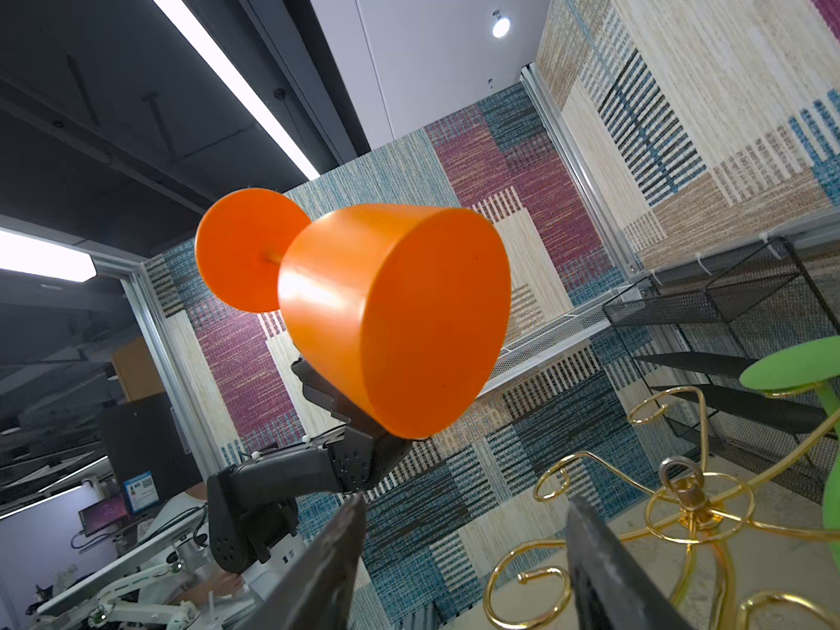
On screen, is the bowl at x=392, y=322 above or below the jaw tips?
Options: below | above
above

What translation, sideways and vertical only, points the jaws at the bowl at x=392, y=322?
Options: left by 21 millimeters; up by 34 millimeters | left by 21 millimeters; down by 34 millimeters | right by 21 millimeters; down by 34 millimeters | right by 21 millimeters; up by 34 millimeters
left by 21 millimeters; up by 34 millimeters

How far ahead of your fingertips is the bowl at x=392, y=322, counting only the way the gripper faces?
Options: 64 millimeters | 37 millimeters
37 millimeters

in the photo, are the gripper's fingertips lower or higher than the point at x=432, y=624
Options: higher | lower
higher

